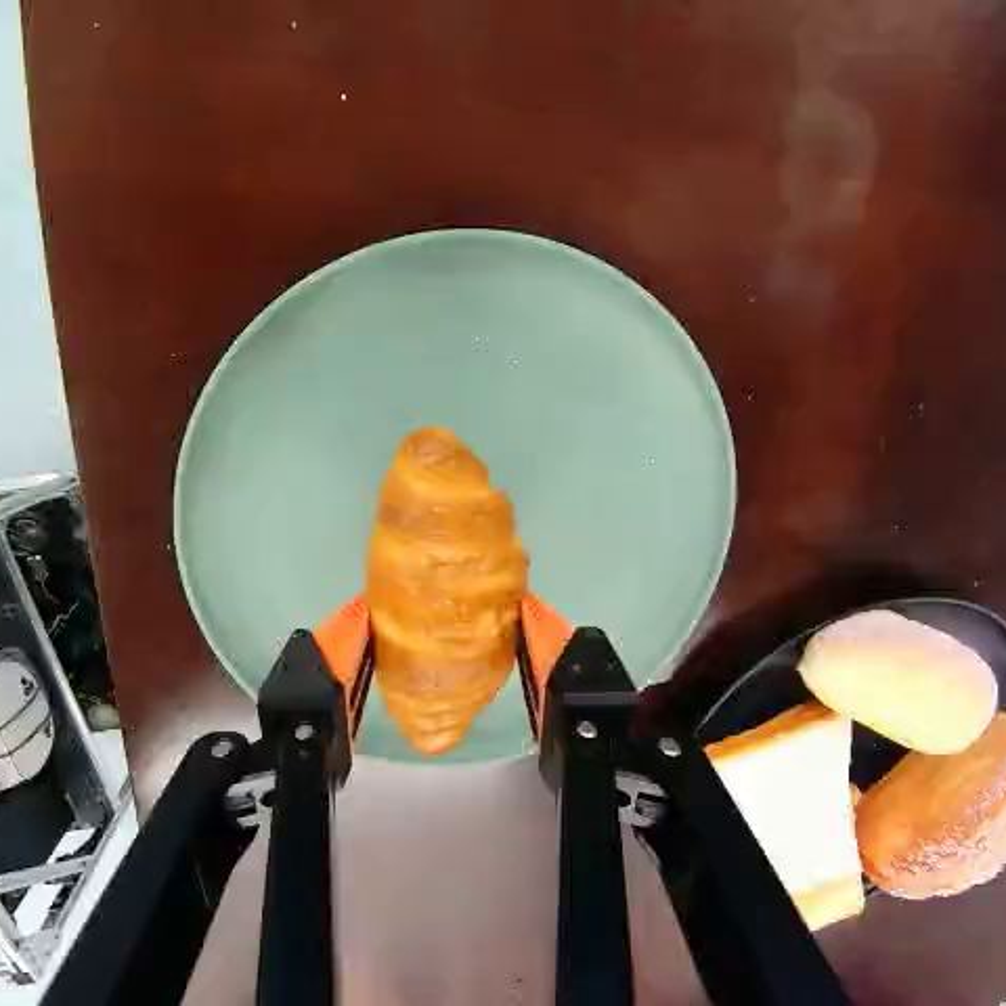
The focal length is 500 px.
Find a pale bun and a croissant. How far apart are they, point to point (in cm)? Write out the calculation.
Pale bun: at (904, 678), depth ≈ 23.8 cm
Croissant: at (447, 577), depth ≈ 15.6 cm
Difference across the image ≈ 23.2 cm
Depth difference = 23.8 - 15.6 = 8.2 cm
Total distance = sqrt(difference across the image^2 + depth difference^2) = sqrt(23.2^2 + 8.2^2) = 24.6 cm
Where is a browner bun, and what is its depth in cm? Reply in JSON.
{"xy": [960, 807], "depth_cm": 27.0}
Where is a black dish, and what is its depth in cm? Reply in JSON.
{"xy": [1000, 633], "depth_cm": 29.1}
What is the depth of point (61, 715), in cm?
73.0
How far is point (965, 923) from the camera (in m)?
0.41
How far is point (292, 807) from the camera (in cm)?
10.6
